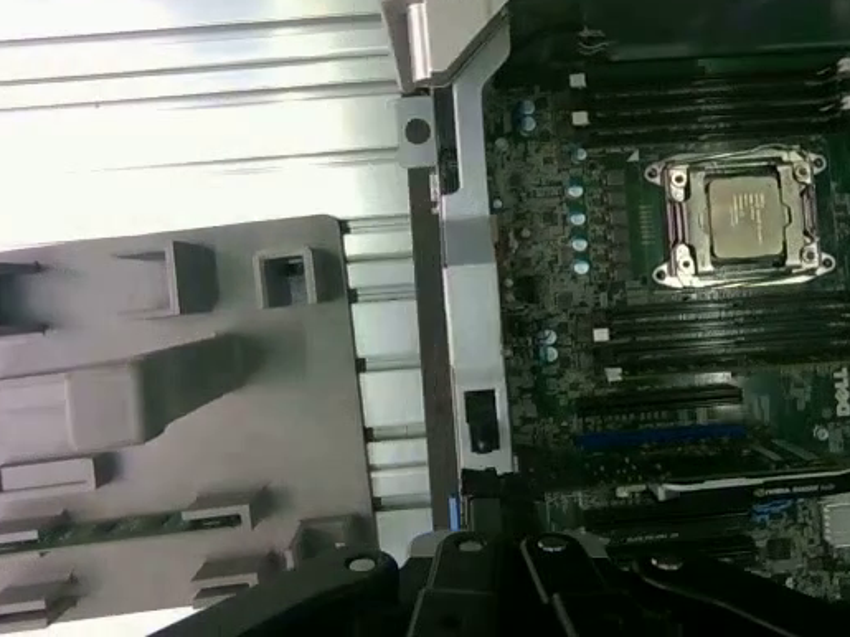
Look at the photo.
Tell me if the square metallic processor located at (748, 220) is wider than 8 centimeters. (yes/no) no
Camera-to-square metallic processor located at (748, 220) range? approximately 35.4 centimeters
